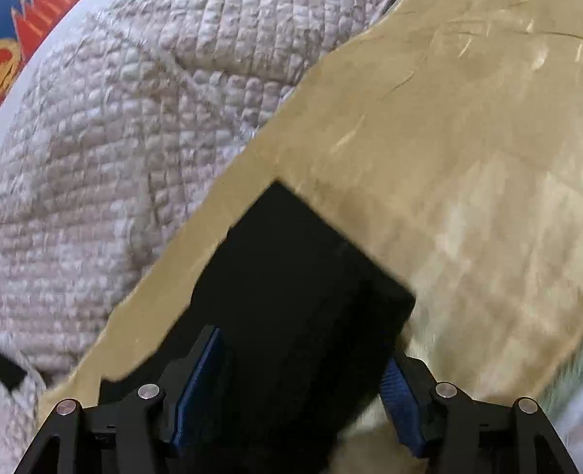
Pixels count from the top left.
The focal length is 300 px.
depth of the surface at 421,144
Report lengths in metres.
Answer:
around 0.160 m
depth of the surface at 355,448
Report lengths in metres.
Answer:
around 0.093 m
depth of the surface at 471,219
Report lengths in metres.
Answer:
around 0.110 m
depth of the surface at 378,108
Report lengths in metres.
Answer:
around 0.230 m
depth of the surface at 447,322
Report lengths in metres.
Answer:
around 0.099 m
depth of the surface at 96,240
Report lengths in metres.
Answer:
around 0.490 m
